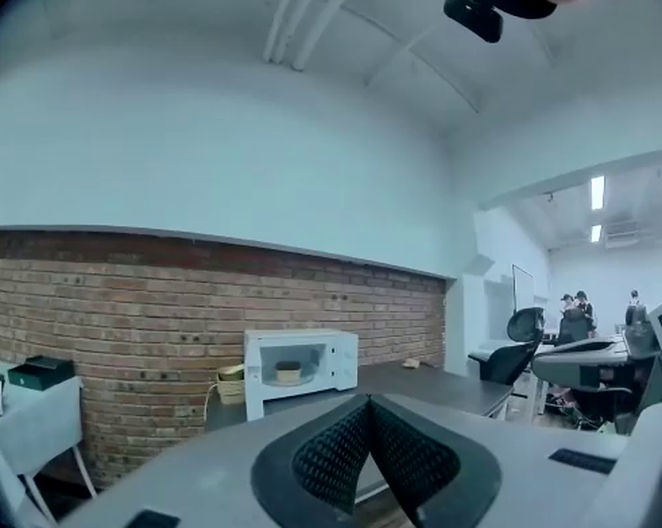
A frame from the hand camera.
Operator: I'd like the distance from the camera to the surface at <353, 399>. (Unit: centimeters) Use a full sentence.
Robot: From the lens, the surface at <353, 399> is about 9 cm away.
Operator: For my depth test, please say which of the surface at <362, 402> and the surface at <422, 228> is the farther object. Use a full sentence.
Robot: Of the pair the surface at <362, 402> and the surface at <422, 228>, the one farther out is the surface at <422, 228>.
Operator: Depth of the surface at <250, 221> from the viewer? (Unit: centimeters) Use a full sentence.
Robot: The camera is separated from the surface at <250, 221> by 92 cm.
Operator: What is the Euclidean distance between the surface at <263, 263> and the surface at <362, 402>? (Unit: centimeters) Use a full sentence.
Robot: As the crow flies, the surface at <263, 263> to the surface at <362, 402> is 102 cm.
